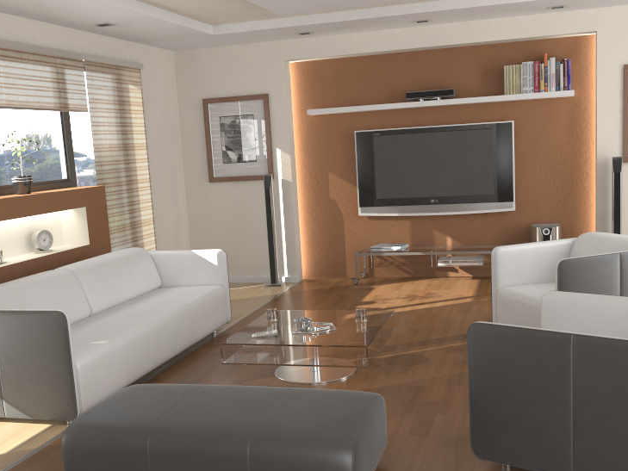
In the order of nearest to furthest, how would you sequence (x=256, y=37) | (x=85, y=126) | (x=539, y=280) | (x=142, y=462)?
(x=142, y=462) < (x=539, y=280) < (x=85, y=126) < (x=256, y=37)

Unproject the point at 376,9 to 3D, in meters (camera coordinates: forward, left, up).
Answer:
(6.79, -0.55, 1.97)

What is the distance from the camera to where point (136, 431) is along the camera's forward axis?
10.2 feet

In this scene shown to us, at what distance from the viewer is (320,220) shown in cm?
827

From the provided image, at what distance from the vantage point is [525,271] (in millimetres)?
5413

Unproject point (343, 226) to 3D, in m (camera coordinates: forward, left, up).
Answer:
(8.21, -0.31, 0.10)

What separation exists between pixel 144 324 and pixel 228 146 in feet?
12.0

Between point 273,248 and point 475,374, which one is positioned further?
point 273,248

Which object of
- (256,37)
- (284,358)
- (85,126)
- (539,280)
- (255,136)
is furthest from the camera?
(255,136)

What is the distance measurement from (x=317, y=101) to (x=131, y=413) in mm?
5388

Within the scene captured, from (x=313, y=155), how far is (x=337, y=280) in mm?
1359

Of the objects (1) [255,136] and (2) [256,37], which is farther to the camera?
(1) [255,136]

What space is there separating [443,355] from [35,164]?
3.63 meters

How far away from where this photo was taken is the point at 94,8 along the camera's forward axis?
5601 mm

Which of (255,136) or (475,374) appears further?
(255,136)

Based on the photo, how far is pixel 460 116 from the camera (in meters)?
7.74

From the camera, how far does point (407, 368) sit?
4.84 m

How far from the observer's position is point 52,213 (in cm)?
630

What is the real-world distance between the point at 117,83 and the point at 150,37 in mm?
540

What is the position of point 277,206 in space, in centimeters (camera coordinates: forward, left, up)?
(812, 38, 31)

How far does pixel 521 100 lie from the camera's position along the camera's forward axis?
7562 mm

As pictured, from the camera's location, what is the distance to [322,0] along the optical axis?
5850mm

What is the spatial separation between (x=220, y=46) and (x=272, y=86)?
701mm
